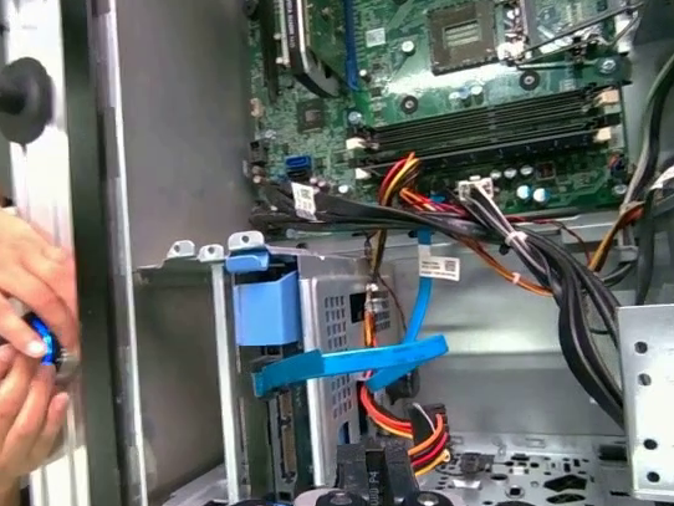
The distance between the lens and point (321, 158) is 349 millimetres.
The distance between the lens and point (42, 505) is 472 millimetres.
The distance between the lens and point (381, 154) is 328 millimetres.
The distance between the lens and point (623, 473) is 253 millimetres.
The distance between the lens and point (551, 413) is 304 millimetres.
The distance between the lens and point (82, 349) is 220 millimetres.
